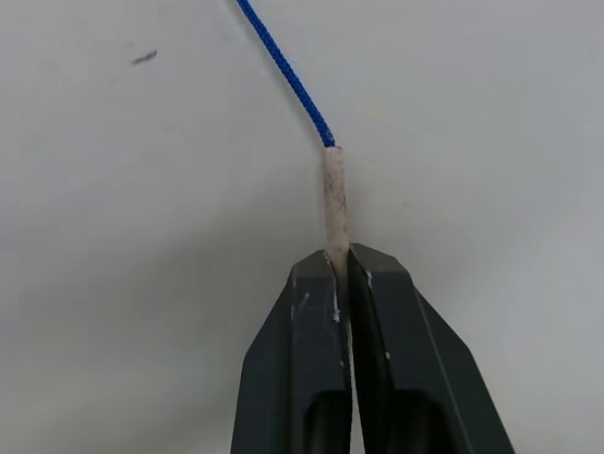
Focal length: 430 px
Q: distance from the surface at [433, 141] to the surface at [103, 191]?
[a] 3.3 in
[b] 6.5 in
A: a
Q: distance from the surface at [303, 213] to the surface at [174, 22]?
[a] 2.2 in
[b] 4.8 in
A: a
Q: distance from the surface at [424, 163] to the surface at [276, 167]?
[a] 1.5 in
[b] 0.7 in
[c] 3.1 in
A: a
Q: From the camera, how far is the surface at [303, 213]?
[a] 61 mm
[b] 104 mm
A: b
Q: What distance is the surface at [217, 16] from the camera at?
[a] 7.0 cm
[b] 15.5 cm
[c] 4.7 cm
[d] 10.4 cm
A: d
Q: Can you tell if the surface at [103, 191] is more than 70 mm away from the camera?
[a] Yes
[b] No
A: a
